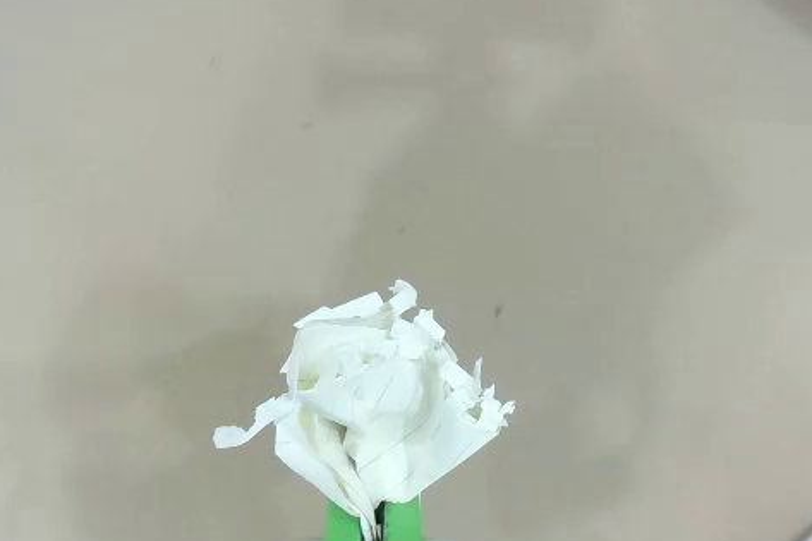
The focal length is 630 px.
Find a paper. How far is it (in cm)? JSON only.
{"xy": [378, 414], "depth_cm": 12.5}
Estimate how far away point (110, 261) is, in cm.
20.6
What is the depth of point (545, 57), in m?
0.176
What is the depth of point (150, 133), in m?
0.186
